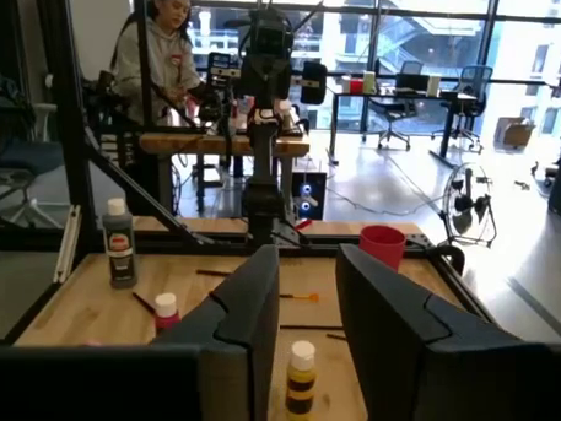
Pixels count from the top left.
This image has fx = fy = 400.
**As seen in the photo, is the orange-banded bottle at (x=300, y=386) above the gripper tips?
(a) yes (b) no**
(b)

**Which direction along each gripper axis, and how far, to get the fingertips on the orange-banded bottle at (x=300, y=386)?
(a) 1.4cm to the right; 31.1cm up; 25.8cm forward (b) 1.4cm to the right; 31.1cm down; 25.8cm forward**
(b)

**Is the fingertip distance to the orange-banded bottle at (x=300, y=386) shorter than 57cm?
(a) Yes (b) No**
(a)

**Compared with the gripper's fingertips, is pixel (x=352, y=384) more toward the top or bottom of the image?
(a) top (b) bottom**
(b)

